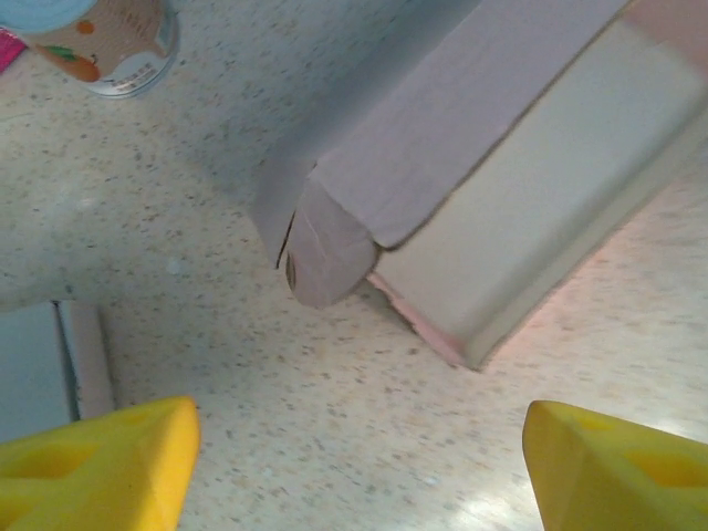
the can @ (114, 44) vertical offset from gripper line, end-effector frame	74 millimetres up
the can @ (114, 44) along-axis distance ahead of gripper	178 millimetres
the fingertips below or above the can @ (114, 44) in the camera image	below
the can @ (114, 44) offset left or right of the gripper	128 millimetres left
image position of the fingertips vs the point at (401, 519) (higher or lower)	higher
